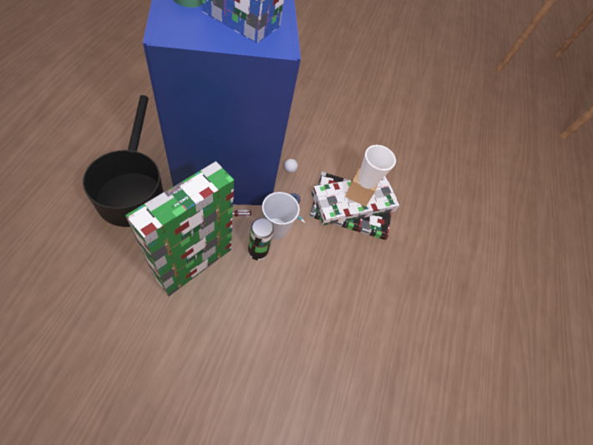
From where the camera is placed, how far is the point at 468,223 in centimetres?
111.8

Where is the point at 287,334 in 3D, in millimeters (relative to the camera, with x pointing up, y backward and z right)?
(-260, -875, -20)

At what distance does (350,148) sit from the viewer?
1.184m

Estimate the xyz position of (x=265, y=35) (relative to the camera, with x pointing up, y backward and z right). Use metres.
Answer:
(0.320, -0.629, -0.053)

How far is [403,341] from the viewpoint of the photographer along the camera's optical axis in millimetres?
913

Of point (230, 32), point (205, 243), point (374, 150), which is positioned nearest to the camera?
point (230, 32)

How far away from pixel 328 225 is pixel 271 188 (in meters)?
0.198

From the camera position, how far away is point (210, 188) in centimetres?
66.3

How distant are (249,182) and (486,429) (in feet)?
2.590

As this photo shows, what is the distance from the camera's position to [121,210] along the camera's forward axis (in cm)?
86.2

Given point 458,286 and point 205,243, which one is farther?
point 458,286

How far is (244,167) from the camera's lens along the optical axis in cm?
87.1

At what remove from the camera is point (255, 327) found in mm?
870

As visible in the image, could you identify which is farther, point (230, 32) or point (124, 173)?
point (124, 173)

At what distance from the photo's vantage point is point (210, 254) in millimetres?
865

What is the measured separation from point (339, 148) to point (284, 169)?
20.5 cm

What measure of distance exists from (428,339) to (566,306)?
1.450 ft
